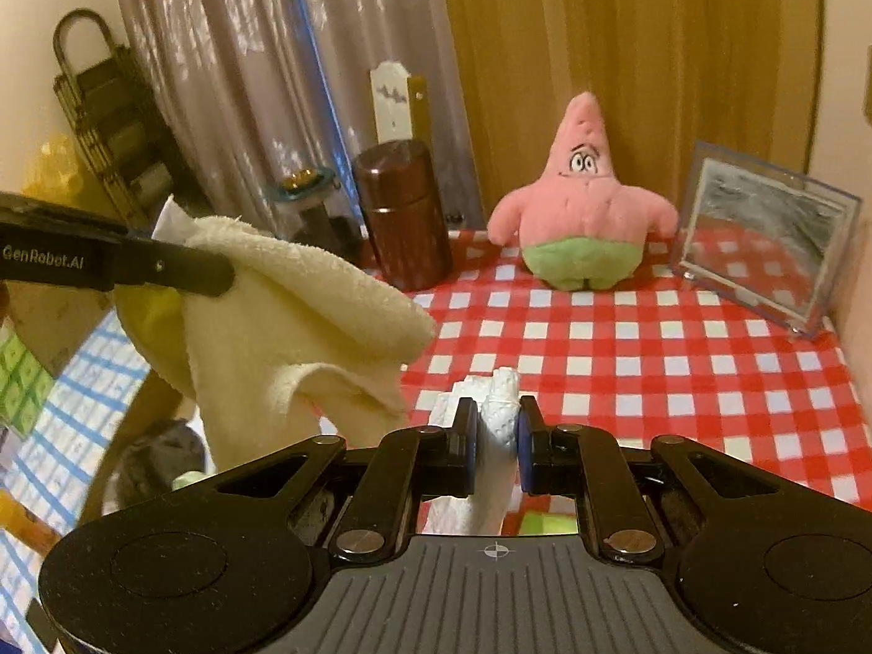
If the robot picked up the towel seen at x=305, y=331 and carried it to the brown canister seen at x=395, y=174, would that object end up farther from the camera or closer to it than where it started?
Answer:
farther
Keeping the pink starfish plush where it is, which way must the towel seen at x=305, y=331 be moved to reach it, right or left?
Answer:
right
Does sliding the towel seen at x=305, y=331 across to the pink starfish plush bring it closer to the camera or take it farther from the camera?
Answer:
farther
